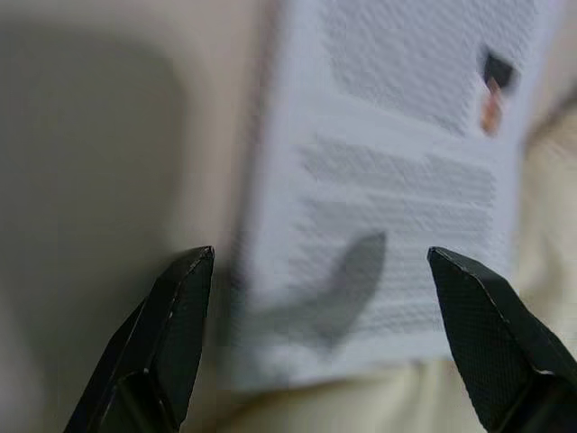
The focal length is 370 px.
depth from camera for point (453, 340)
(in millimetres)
93
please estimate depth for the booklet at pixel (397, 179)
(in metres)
0.123
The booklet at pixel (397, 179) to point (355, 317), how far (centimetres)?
4.9
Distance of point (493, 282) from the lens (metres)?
0.082
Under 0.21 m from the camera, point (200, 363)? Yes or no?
Yes
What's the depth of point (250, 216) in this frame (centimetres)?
10.0
